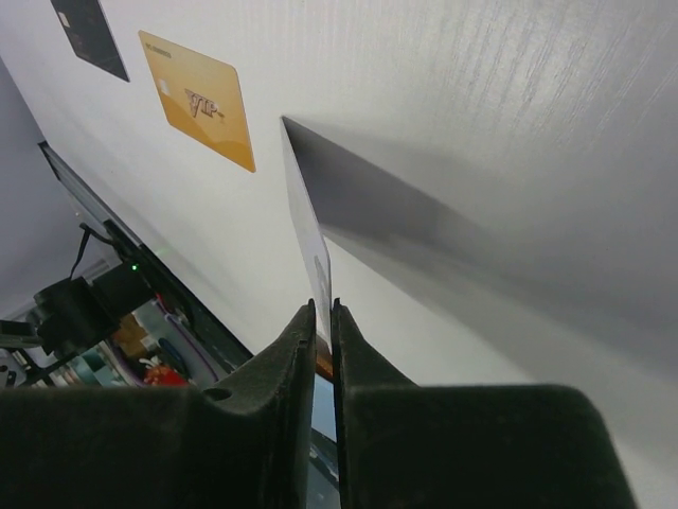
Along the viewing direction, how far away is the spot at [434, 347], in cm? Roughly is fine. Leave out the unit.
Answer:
19
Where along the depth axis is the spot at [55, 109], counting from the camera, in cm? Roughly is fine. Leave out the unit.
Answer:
45
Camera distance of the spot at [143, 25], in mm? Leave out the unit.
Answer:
213
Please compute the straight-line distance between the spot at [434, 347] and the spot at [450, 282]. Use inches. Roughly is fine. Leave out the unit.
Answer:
2
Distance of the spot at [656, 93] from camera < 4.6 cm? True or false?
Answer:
false
